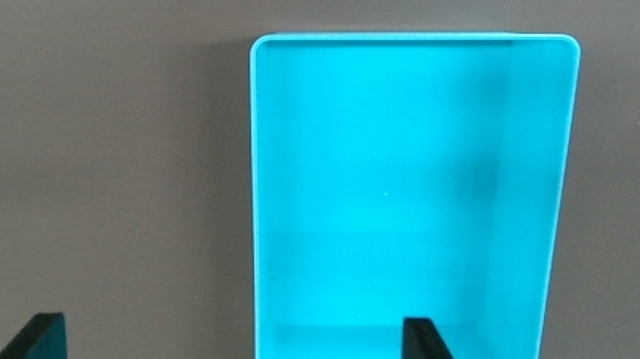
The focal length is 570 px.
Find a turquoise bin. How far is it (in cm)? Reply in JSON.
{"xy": [410, 149], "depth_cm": 53.7}
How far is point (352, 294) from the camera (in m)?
0.57
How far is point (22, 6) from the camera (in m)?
0.51
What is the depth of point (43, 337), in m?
0.14
